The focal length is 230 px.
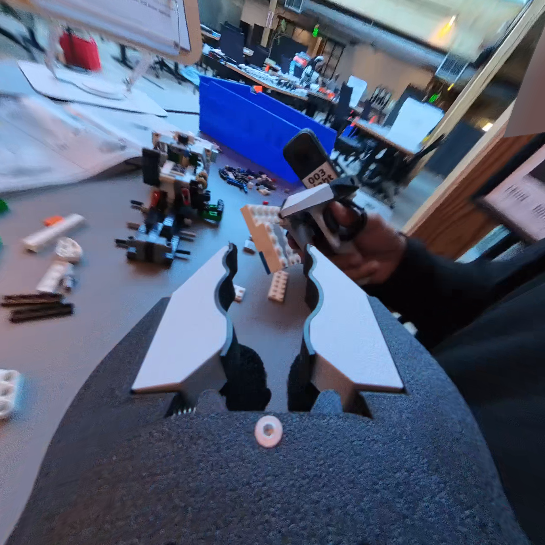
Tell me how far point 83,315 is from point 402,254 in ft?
1.097

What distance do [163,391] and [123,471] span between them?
0.019 meters

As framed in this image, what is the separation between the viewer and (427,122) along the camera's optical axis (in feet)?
10.358

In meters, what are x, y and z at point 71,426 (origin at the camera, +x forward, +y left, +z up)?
(0.054, 0.047, -0.036)

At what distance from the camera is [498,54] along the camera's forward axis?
330.7 centimetres

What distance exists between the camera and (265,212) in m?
0.164

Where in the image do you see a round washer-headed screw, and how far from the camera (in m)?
[268, 432], 0.053 m

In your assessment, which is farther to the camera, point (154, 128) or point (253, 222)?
point (154, 128)

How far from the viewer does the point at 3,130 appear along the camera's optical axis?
27.7 cm

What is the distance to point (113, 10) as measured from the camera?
0.369m

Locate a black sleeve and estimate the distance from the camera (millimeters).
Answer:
(442, 283), 304 millimeters

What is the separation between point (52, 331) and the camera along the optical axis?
15.5cm

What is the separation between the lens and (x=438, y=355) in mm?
250

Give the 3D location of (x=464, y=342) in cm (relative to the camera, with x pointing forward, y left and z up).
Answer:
(23.7, -19.9, -7.3)

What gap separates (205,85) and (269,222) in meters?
0.489

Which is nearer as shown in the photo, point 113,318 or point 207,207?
point 113,318

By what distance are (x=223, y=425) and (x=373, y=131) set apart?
3.057m

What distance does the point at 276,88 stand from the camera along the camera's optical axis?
275.3cm
